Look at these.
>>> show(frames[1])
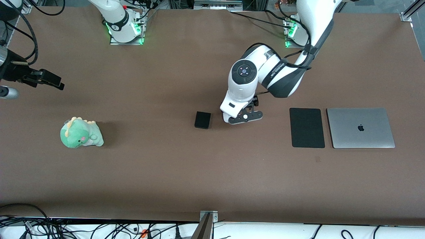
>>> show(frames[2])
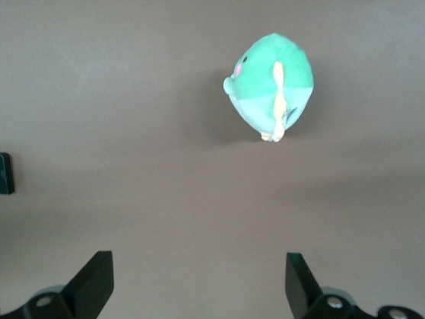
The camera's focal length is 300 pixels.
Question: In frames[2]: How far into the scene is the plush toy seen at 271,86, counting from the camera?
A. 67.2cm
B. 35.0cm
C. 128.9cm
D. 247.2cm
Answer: B

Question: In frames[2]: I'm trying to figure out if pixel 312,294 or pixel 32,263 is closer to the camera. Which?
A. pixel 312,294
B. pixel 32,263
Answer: A

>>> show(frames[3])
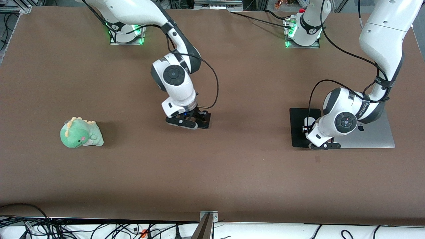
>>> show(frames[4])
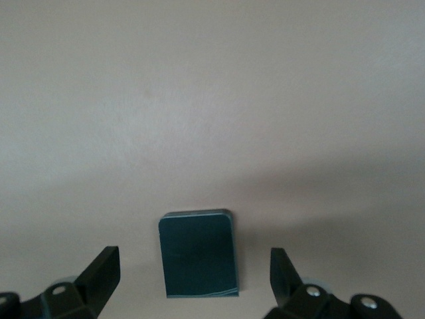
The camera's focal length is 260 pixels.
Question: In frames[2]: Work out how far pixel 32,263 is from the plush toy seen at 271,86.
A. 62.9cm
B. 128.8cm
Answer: A

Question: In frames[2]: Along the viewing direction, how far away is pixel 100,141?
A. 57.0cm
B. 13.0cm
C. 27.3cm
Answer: A

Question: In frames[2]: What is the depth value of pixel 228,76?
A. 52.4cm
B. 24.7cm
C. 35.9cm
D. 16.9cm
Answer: A

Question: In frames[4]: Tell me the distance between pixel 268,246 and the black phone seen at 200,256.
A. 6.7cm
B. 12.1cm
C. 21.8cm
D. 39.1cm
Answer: A

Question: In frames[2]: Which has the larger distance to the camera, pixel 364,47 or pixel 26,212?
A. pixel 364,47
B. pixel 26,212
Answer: B

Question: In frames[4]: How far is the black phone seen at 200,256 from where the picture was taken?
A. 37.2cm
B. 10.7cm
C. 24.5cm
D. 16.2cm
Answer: C

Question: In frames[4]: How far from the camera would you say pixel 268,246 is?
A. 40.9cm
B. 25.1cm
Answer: B

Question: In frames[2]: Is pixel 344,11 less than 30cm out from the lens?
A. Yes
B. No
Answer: B

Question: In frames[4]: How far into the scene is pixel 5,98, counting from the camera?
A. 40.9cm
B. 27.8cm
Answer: B

